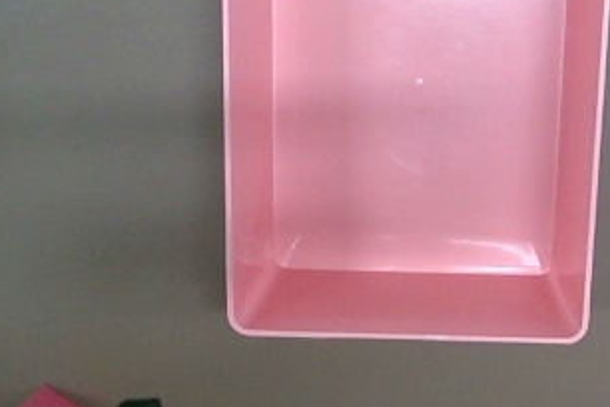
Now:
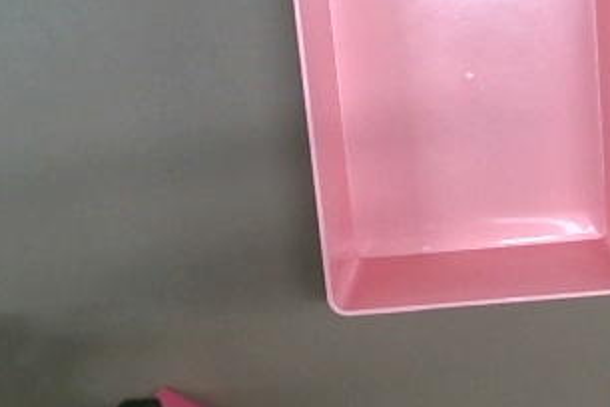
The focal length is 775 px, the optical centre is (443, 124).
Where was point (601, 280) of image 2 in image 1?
[536, 324]
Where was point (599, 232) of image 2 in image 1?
[541, 268]
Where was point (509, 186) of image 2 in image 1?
[449, 207]
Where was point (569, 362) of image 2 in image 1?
[494, 405]
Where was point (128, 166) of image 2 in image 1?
[28, 138]
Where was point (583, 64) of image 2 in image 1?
[544, 83]
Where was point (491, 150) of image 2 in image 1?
[433, 166]
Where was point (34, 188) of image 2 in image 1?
out of view
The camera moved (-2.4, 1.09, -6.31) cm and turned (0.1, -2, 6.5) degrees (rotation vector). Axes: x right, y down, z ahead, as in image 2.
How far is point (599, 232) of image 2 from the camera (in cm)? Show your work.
Match in image 1: (541, 268)
Lens distortion: small
With the camera's turn undone = (541, 268) rotated by (-0.1, 2, -6.5) degrees = (584, 257)
Shift in y = 257 - 232 = 25 px
Pixels from centre = 257 - 124 = 133 px
Depth = (focal length * move down - pixels from centre * move ahead) / shift = (775 * 1.09 - 133 * (-6.31)) / 25 = (844.75 - (-839.23)) / 25 = 1683.98 / 25 = 67.4 cm
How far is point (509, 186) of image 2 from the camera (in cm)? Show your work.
Match in image 1: (449, 207)
Lens distortion: small
With the camera's turn undone = (449, 207) rotated by (-0.1, 2, -6.5) degrees = (485, 206)
Shift in x = 485 - 509 = -24 px
Pixels from centre = 485 - 443 = 42 px
Depth = (focal length * move right - pixels from centre * move ahead) / shift = (775 * (-2.4) - 42 * (-6.31)) / (-24) = (-1860 - (-265.02)) / (-24) = -1594.98 / (-24) = 66.5 cm
